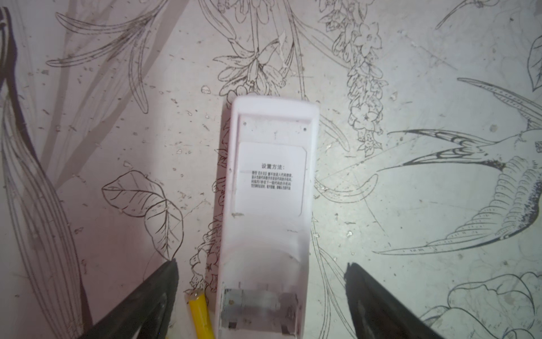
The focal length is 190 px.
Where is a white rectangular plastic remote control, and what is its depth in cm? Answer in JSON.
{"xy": [270, 205], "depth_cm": 11.7}
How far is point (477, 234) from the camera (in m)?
0.137
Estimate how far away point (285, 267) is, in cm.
11.8
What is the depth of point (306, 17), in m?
0.132
